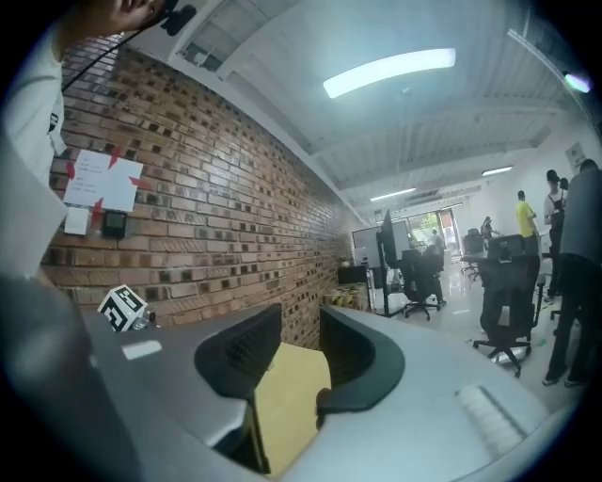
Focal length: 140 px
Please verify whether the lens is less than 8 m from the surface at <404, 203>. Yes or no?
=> yes
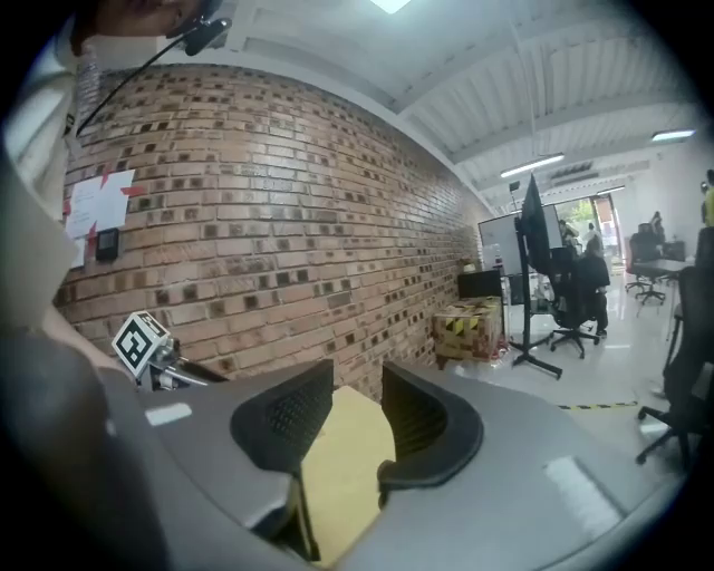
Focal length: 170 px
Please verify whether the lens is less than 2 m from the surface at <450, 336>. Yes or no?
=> yes
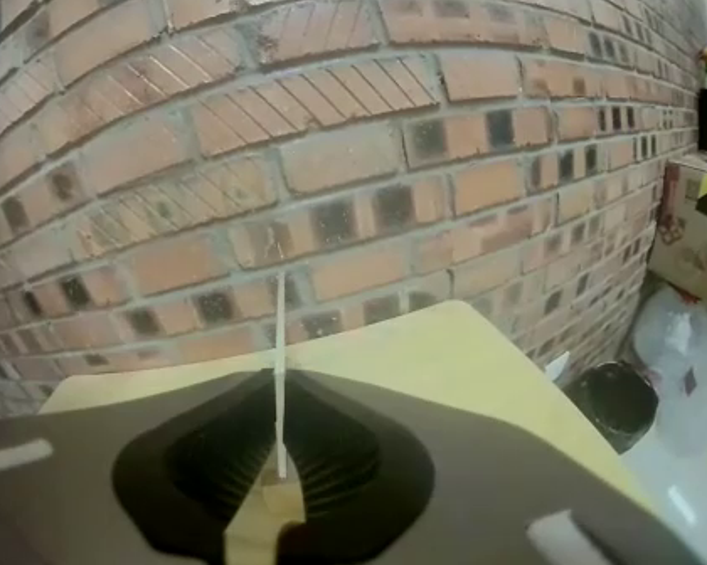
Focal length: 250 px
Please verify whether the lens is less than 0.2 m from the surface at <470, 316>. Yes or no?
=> no
